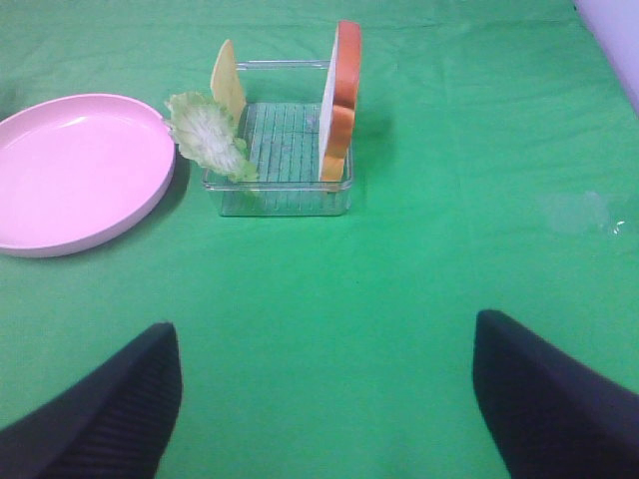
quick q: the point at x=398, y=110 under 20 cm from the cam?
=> No.
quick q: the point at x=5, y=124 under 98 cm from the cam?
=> Yes.
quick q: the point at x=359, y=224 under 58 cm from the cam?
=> Yes.
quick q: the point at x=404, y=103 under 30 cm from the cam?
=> No.
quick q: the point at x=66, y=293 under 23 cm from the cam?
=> No.
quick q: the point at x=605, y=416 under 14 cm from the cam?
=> Yes.
